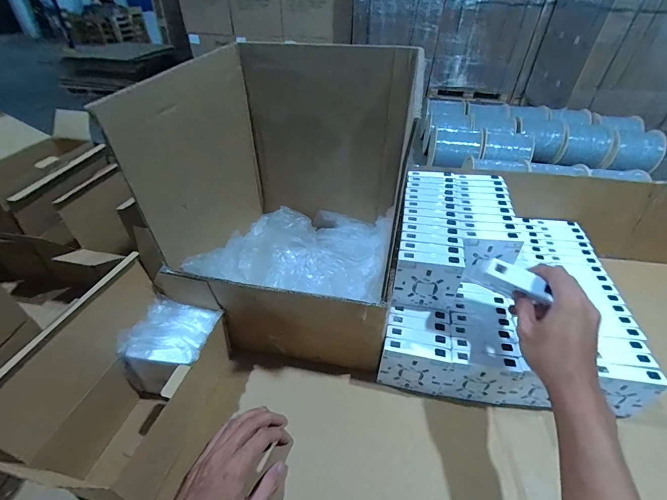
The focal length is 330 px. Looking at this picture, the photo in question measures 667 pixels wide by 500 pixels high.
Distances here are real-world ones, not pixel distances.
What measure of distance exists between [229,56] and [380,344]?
475 millimetres

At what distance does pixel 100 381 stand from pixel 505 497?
485 mm

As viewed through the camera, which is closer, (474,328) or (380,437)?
(380,437)

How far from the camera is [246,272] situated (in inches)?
20.92

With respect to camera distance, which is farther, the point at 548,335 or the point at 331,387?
the point at 331,387

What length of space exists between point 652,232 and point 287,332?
2.433 feet

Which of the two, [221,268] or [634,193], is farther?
[634,193]

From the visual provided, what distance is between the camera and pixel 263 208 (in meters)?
0.694

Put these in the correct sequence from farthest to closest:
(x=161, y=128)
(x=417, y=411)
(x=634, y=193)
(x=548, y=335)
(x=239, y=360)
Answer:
(x=634, y=193), (x=239, y=360), (x=417, y=411), (x=161, y=128), (x=548, y=335)

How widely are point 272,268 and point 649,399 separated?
1.741 feet

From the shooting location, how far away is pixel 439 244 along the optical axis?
0.456 m

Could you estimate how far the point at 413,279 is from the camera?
17.82 inches

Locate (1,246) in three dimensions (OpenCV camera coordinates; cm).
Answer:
(-52.6, -0.6, 51.6)

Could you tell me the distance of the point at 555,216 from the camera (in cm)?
65.5

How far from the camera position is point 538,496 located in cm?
37.8

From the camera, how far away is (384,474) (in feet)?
1.265

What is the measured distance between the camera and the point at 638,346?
43.4 centimetres

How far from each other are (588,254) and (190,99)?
2.255ft

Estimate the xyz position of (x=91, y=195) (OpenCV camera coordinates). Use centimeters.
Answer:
(-42.5, -9.6, 57.2)

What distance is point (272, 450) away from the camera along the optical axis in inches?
15.88

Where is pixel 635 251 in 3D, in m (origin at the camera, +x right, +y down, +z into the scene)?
(0.627, 0.003, 0.676)

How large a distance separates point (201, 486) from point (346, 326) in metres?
0.232

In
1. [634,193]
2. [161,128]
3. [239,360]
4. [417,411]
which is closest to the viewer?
[161,128]
